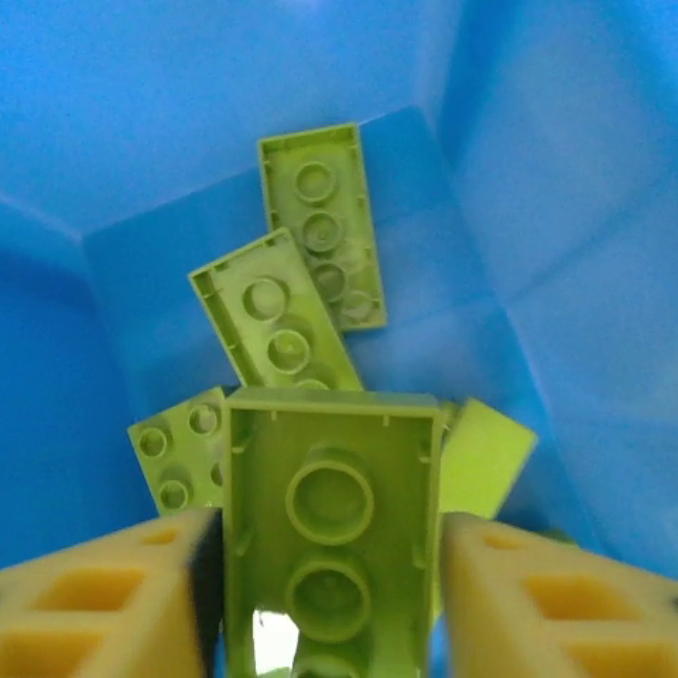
> Looking at a transparency of this image from its reverse side, is the blue bin at pixel <3, 355> to the right or left?
1. right
2. left
1
> Pushing the blue bin at pixel <3, 355> rightward: does that bring it nearer the image centre?
1. no
2. yes
2
